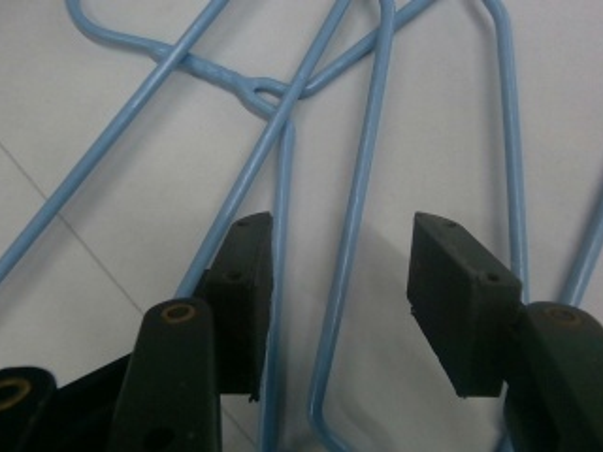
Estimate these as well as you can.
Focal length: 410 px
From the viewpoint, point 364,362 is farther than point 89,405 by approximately 5.7 centimeters.
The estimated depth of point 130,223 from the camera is 13.0 centimeters.
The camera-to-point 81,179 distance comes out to 13.3 centimeters.
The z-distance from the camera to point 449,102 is 13.3 centimeters.
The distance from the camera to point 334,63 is 13.5 centimeters.
